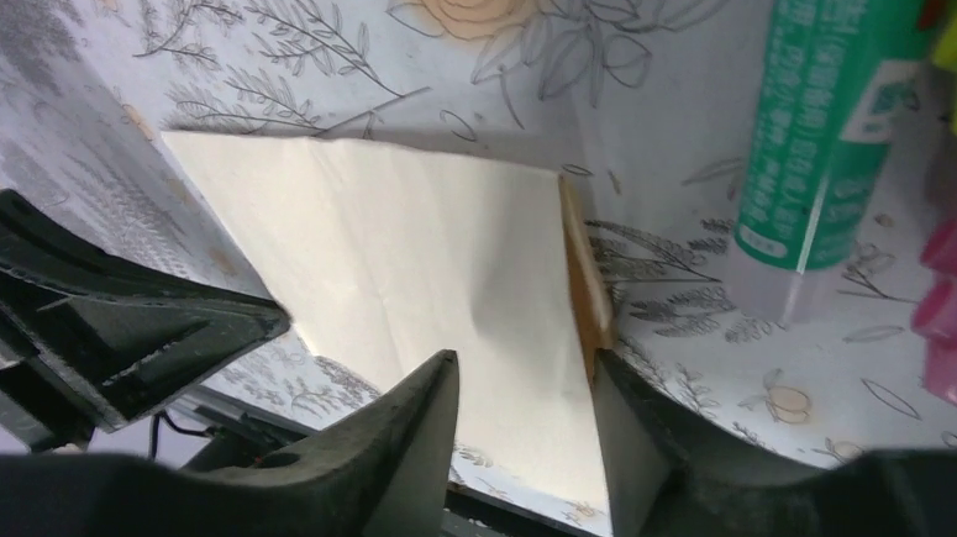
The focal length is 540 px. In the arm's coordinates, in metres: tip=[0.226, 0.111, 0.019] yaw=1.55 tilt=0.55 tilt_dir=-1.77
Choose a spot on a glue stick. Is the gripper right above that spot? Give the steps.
Glue stick: at (848, 40)
Going straight down, the gripper lands at: (551, 326)
Offset right in the picture ≈ 0.048 m
Offset up in the picture ≈ 0.095 m
Picture right, in the arm's axes = (cos(yaw), sin(yaw)) = (cos(1.55), sin(1.55)) = (0.021, 1.000)
Picture up, in the arm's axes = (-sin(yaw), cos(yaw)) = (-1.000, 0.021)
Move = offset right · picture right + offset up · picture up = 0.048 · (0.021, 1.000) + 0.095 · (-1.000, 0.021) = (-0.094, 0.050) m
New position = tip + move = (0.226, 0.111) + (-0.094, 0.050) = (0.132, 0.161) m
Length of the move = √((-0.094)² + 0.050²) = 0.106 m
Lined up (within 0.02 m)? 0.106 ≥ 0.02, so no
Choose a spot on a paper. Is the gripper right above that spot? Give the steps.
Paper: at (398, 238)
Going straight down, the gripper lands at: (551, 326)
Offset right in the picture ≈ -0.058 m
Offset up in the picture ≈ 0.009 m
Picture right, in the arm's axes = (cos(yaw), sin(yaw)) = (cos(1.55), sin(1.55)) = (0.021, 1.000)
Picture up, in the arm's axes = (-sin(yaw), cos(yaw)) = (-1.000, 0.021)
Move = offset right · picture right + offset up · picture up = -0.058 · (0.021, 1.000) + 0.009 · (-1.000, 0.021) = (-0.010, -0.058) m
New position = tip + move = (0.226, 0.111) + (-0.010, -0.058) = (0.216, 0.053) m
Length of the move = √((-0.010)² + (-0.058)²) = 0.059 m
Lined up (within 0.02 m)? 0.059 ≥ 0.02, so no
